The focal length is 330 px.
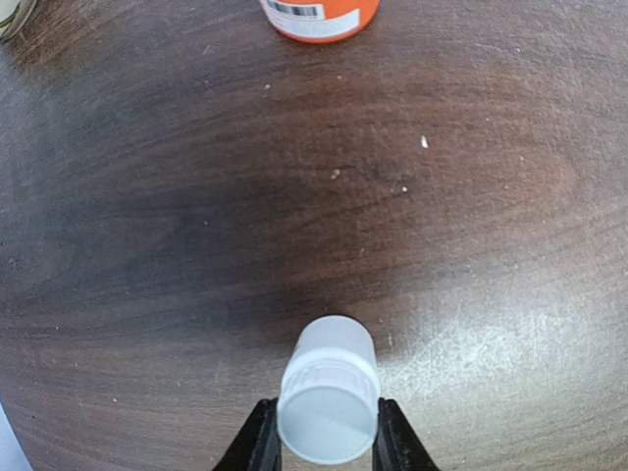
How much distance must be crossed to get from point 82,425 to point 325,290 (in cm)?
19.8

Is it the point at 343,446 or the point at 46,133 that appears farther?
the point at 46,133

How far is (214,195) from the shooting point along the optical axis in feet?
0.456

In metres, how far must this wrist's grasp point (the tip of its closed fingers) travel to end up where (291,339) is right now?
0.051

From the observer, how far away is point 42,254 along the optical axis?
0.506ft

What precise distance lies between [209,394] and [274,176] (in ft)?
0.364

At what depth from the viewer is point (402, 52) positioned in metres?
0.126

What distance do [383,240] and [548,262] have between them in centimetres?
7.8

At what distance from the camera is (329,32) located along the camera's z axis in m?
0.117

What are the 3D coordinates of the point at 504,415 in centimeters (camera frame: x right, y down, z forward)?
(9.1, 8.5, 13.3)

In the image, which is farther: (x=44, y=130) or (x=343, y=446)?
(x=44, y=130)

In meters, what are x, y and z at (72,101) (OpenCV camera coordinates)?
(-0.149, -0.085, 0.145)

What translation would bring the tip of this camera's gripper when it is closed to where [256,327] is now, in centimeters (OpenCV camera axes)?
(-3.1, -1.7, 4.9)

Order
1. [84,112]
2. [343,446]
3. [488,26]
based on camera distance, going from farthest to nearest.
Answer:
1. [84,112]
2. [488,26]
3. [343,446]

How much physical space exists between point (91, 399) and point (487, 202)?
0.812ft

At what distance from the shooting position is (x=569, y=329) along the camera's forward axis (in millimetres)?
127

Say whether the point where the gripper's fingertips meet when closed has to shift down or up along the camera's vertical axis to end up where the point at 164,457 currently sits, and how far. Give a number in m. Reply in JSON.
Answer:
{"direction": "down", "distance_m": 0.076}

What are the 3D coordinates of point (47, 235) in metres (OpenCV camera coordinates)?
(-0.167, -0.006, 0.153)

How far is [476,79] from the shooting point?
0.123 metres

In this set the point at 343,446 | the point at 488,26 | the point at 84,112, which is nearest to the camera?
the point at 343,446

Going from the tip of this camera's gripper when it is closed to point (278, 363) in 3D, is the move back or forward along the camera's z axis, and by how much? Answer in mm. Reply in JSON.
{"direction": "forward", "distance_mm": 49}

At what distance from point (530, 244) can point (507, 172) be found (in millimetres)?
33

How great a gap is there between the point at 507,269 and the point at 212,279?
0.131 metres

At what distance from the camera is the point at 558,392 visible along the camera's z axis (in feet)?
0.425

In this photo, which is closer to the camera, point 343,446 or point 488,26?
point 343,446

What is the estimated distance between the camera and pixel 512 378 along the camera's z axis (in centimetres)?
13.2

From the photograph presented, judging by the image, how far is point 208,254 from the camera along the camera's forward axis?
0.142 metres
